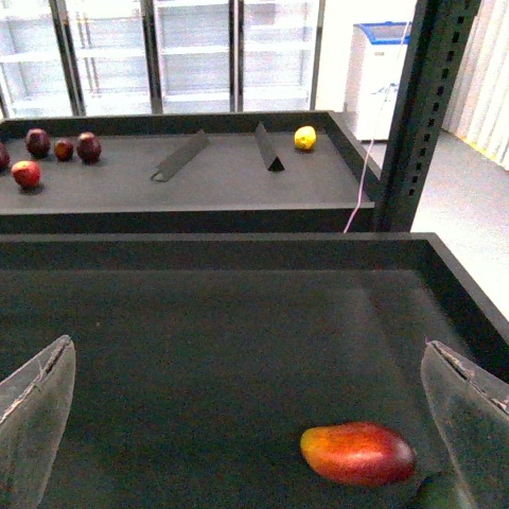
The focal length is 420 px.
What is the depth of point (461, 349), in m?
0.65
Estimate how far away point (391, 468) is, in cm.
45.1
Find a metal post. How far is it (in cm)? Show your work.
Position in the image: (442, 21)
Opposite edges: (395, 105), (442, 120)
Size in pixels = sqrt((442 - 395)^2 + (120 - 105)^2) = 49 px
Actual size ≈ 8.0 cm
Depth = focal length * actual size / size in pixels = 420 * 8.0 / 49 = 68.6 cm
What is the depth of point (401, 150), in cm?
76.1
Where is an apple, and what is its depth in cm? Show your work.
Position in the image: (25, 172)
Opposite edges: (12, 174), (40, 174)
Size in pixels = 40 - 12 = 28 px
Actual size ≈ 7.5 cm
Depth = focal length * actual size / size in pixels = 420 * 7.5 / 28 = 112.5 cm
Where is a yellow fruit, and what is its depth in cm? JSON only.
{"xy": [305, 137], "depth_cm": 137.0}
